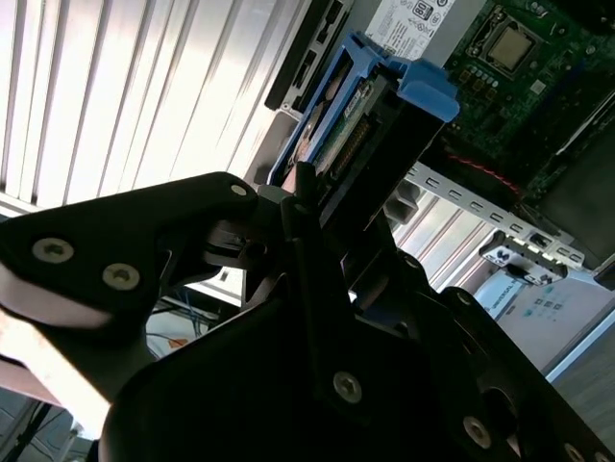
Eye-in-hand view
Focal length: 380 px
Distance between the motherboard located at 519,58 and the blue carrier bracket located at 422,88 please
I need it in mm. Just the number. 364
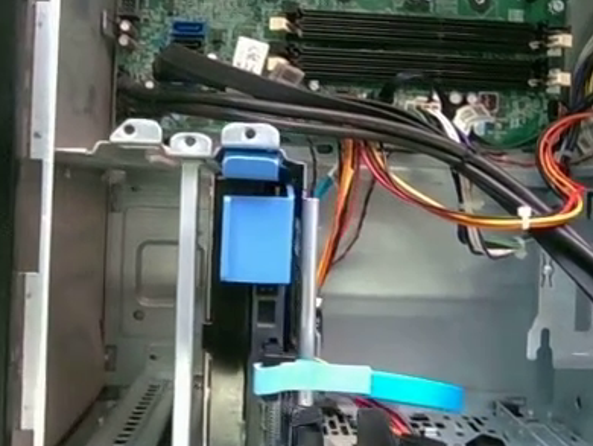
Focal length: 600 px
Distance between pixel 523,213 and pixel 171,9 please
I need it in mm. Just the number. 205
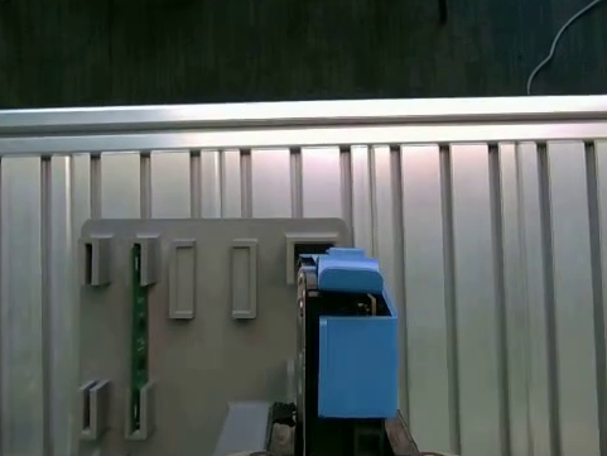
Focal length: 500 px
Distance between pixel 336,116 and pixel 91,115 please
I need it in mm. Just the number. 193
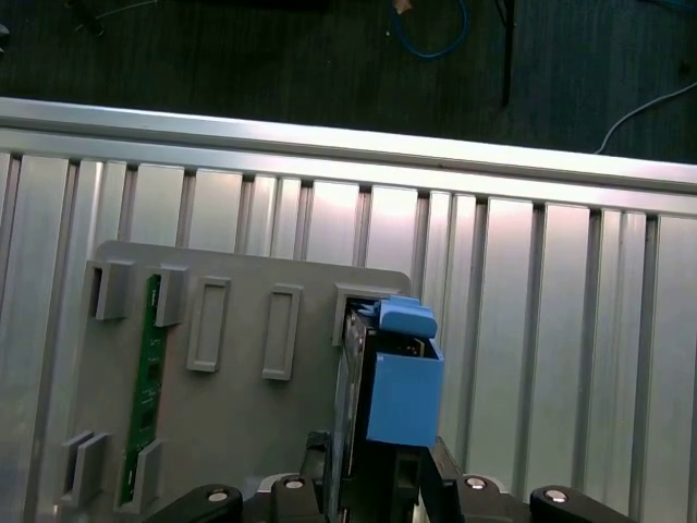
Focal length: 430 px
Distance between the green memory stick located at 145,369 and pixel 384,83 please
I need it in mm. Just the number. 1032
